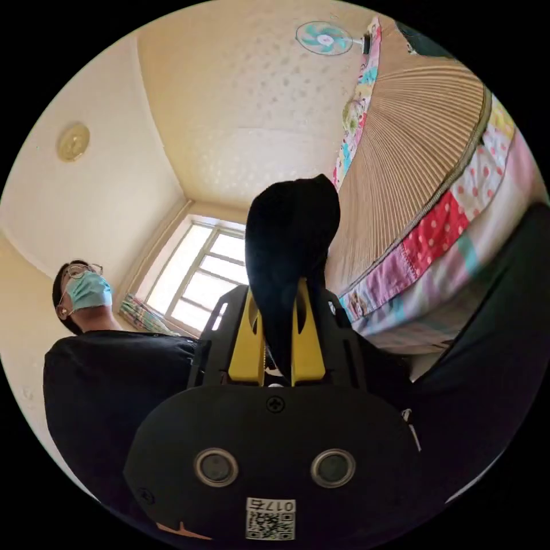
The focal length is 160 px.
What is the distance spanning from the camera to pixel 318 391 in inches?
1.85

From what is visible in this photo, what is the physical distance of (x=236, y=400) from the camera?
4.5 cm

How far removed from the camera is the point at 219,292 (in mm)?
2455

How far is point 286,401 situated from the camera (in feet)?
0.15
